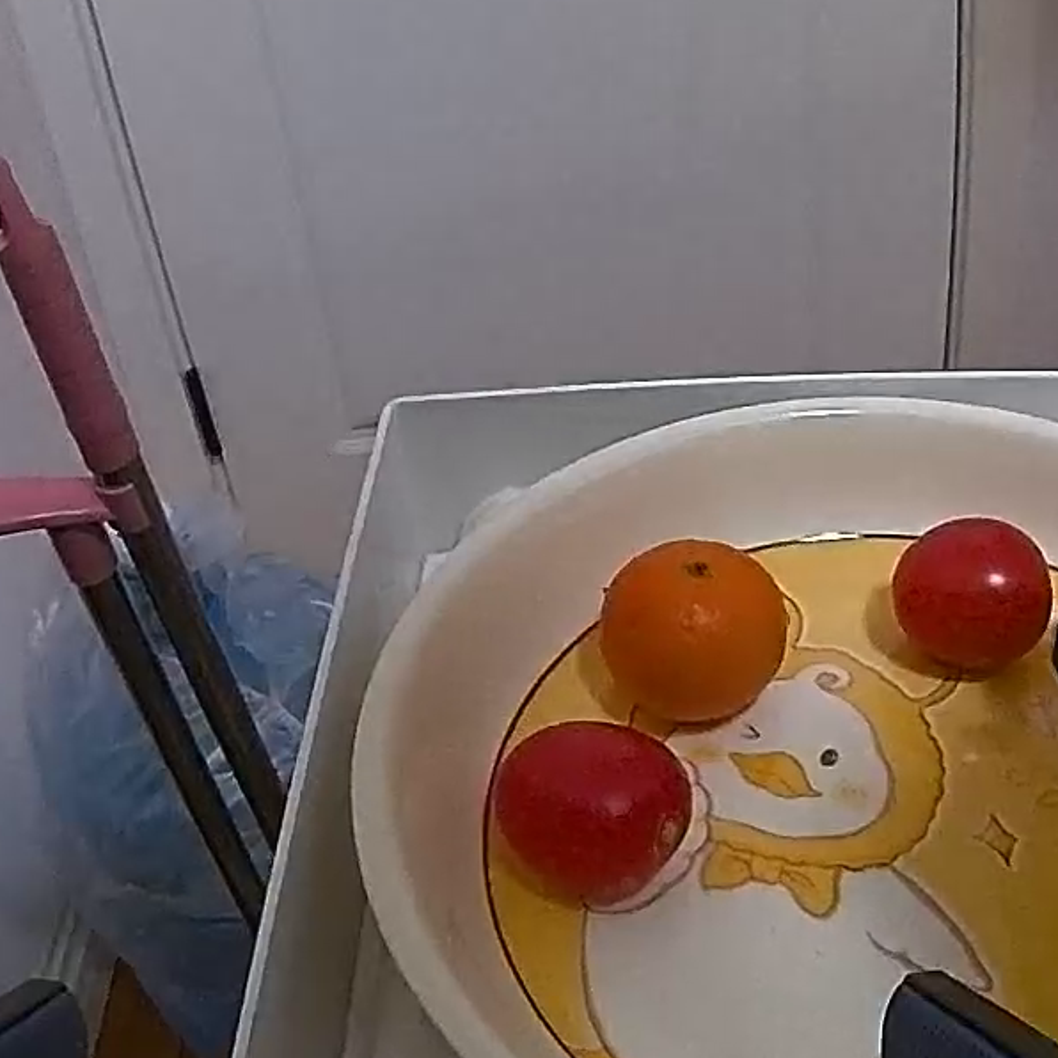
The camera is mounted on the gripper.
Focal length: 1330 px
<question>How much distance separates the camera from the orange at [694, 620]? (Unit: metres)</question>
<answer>0.245</answer>
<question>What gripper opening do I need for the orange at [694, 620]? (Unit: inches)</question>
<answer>1.4</answer>
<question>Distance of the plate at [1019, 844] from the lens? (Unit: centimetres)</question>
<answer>23.2</answer>
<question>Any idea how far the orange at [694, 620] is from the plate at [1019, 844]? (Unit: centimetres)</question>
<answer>7.4</answer>
